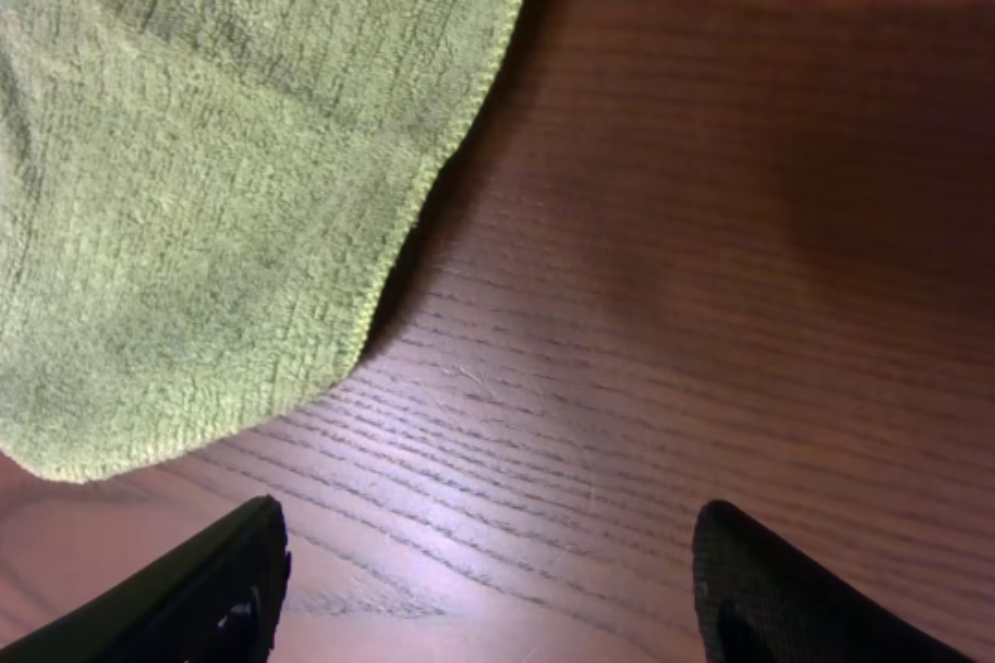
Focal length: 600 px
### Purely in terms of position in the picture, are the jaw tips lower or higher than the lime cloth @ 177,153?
lower

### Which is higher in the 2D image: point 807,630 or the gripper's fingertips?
the gripper's fingertips

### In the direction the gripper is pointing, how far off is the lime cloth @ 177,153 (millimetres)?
114 millimetres

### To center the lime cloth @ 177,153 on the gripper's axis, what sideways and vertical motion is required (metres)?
0.094 metres left, 0.045 metres up

